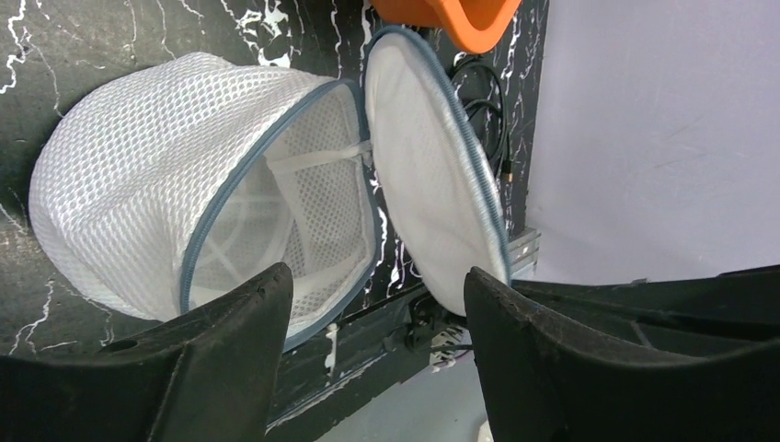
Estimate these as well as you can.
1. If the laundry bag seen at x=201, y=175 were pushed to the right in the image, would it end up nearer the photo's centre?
yes
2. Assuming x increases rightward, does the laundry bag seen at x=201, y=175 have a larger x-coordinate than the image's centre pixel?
no
